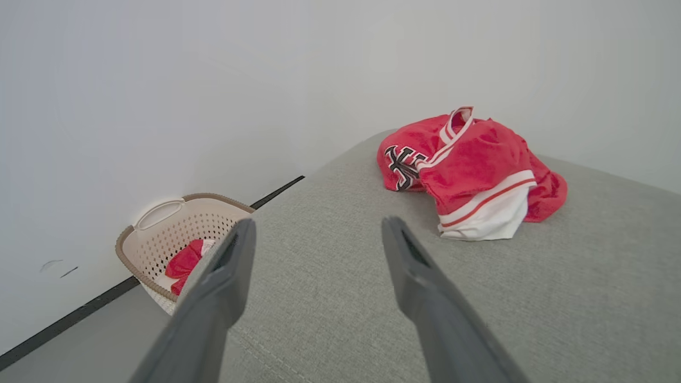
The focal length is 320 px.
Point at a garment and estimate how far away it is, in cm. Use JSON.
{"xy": [469, 171], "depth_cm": 30.5}
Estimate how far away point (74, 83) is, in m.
0.552
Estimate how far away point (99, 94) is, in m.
0.587
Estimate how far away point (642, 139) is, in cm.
52.5
